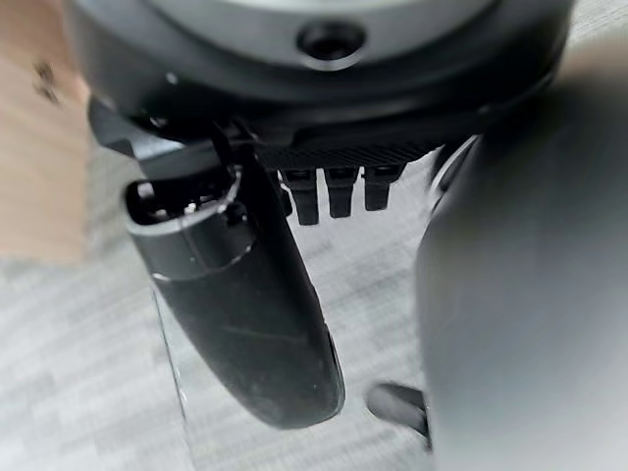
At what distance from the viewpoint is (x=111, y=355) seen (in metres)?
0.725

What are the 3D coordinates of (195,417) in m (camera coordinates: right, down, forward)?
(-0.260, 0.377, 0.653)

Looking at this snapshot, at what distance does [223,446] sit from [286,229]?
720mm

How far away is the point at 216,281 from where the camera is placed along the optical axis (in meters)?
0.073

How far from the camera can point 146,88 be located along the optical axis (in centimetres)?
5.0

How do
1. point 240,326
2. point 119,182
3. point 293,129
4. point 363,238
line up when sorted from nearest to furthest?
1. point 293,129
2. point 240,326
3. point 363,238
4. point 119,182

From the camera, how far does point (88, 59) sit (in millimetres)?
48

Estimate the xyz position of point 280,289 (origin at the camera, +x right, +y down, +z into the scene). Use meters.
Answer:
(-0.009, 0.012, 0.081)

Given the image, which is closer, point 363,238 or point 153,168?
point 153,168

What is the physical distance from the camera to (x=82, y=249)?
30.98 inches

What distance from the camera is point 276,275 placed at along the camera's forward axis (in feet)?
0.257

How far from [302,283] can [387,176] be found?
5.2 centimetres

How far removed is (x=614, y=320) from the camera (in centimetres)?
6.7

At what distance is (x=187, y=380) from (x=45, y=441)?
444 millimetres

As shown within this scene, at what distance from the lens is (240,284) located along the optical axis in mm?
75

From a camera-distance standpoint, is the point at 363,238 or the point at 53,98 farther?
the point at 53,98

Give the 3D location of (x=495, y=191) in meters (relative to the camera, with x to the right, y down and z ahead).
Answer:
(0.058, -0.017, 0.095)

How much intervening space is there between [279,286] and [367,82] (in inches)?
2.06

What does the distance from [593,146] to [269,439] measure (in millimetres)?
701

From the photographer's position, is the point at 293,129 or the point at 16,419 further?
the point at 16,419

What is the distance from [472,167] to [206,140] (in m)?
0.093

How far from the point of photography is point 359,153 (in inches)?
2.81

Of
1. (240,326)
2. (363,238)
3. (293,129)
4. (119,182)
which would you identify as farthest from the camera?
(119,182)
